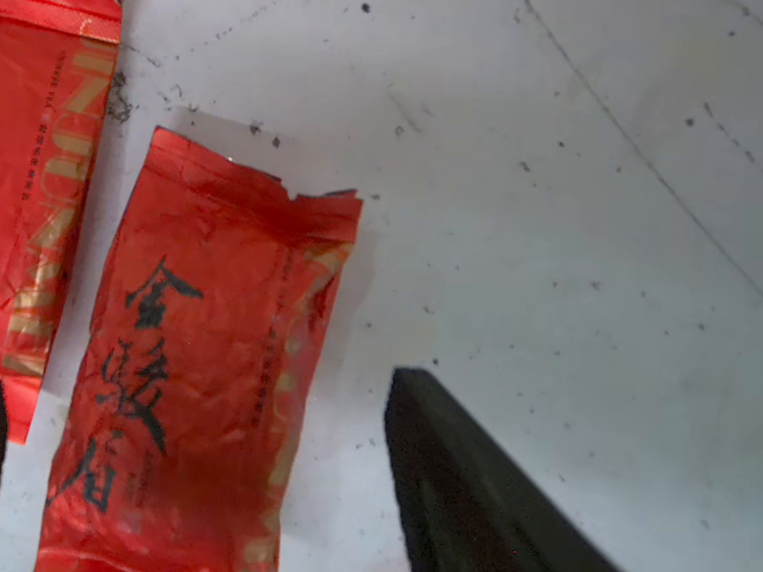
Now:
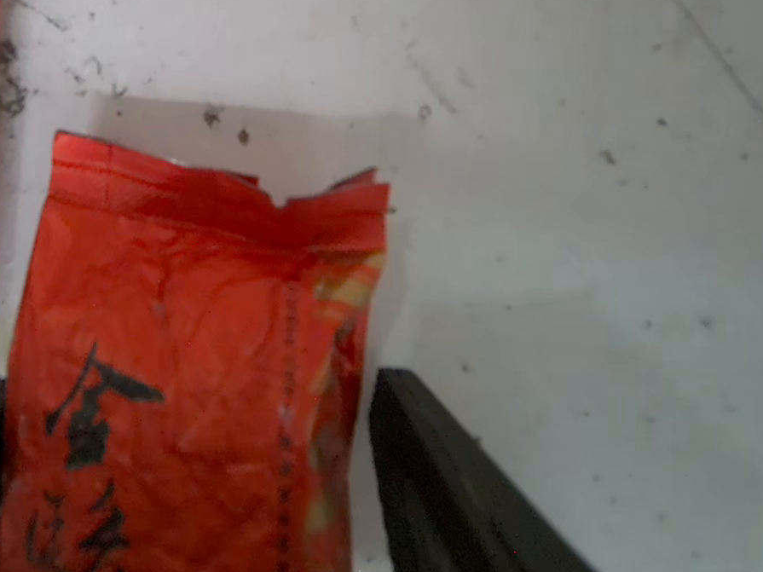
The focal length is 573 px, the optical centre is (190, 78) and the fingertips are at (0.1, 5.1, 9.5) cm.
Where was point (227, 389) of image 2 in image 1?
[242, 298]
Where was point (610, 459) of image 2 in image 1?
[528, 380]
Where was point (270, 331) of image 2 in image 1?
[273, 271]
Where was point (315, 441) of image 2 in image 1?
[290, 337]
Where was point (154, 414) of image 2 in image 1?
[194, 305]
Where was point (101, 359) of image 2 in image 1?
[166, 267]
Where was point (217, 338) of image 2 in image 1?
[239, 270]
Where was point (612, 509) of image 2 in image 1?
[530, 417]
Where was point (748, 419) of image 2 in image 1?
[625, 356]
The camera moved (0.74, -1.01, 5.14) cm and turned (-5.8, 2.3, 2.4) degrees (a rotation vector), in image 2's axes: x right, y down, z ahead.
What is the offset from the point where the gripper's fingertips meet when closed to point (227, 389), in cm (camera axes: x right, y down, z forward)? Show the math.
Match in image 1: (242, 298)
Lens distortion: small
Corrected for the turn = (242, 298) rotated by (5.8, -2.3, -2.4) degrees = (225, 231)
Parallax in y = 231 − 389 = -158 px
Pixels from centre = 231 − 78 = 153 px
Depth = (focal length × move down − pixels from centre × move ahead) / parallax = (573 × (-1.01) − 153 × 5.14) / (-158) = (-578.73 − 786.42) / (-158) = -1365.15 / (-158) = 8.6 cm
Right of the camera ≈ 0.6 cm
Down from the camera ≈ 4.4 cm
Offset = (right, down, depth) − fingertips = (0.6, 4.4, 8.6) − (0.1, 5.1, 9.5) = (0.5, -0.7, -0.9) cm
Is that point where the fingertips would close? maybe
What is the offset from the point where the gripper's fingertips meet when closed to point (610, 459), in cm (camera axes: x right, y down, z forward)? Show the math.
Match in image 1: (528, 380)
Lens distortion: small
Corrected for the turn = (528, 380) rotated by (5.8, -2.3, -2.4) degrees = (494, 291)
Parallax in y = 291 − 459 = -168 px
Pixels from centre = 291 − 78 = 213 px
Depth = (focal length × move down − pixels from centre × move ahead) / parallax = (573 × (-1.01) − 213 × 5.14) / (-168) = (-578.73 − 1094.82) / (-168) = -1673.55 / (-168) = 10.0 cm
Right of the camera ≈ 7.3 cm
Down from the camera ≈ 6.2 cm
Offset = (right, down, depth) − fingertips = (7.3, 6.2, 10.0) − (0.1, 5.1, 9.5) = (7.2, 1.1, 0.5) cm
Is that point where the fingertips would close? no
